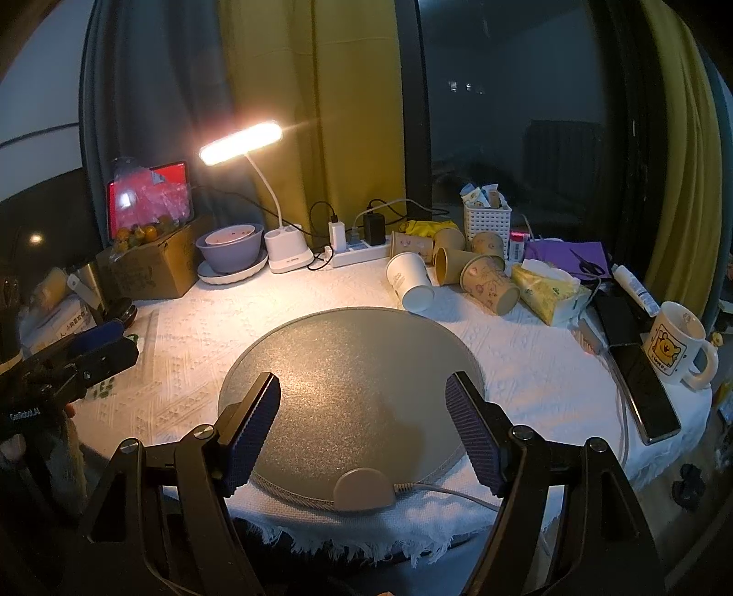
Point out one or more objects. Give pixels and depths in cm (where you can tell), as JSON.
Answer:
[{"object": "cardboard box", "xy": [151, 271], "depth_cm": 46.0}, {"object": "bear mug", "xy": [676, 344]}, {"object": "power strip", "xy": [353, 255], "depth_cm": 58.7}, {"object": "phone", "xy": [651, 392]}, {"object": "white paper cup", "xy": [409, 281], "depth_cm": 40.4}, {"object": "tissue pack", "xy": [545, 287], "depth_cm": 34.8}]

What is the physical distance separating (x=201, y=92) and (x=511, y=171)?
2.420 feet

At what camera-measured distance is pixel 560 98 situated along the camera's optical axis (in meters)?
0.39

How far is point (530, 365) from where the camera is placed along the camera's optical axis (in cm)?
29.4

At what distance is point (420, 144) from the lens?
0.56 metres

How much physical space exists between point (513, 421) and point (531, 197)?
22.15 inches

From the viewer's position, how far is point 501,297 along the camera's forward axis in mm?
365

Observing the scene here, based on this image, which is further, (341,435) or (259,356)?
(259,356)

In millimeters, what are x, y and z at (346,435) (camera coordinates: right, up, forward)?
(-16, -127, 245)

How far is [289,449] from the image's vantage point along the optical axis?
23.2 cm

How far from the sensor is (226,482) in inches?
2.40

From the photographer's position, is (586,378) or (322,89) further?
(322,89)

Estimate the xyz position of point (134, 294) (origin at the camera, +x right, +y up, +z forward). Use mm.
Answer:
(-517, 15, 482)

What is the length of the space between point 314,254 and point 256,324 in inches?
10.48

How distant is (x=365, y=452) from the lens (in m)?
0.23

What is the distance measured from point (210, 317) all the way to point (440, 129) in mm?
596

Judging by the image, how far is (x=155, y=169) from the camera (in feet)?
1.65

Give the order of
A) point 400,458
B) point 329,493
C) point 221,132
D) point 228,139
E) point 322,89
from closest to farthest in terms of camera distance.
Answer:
point 329,493
point 400,458
point 228,139
point 322,89
point 221,132
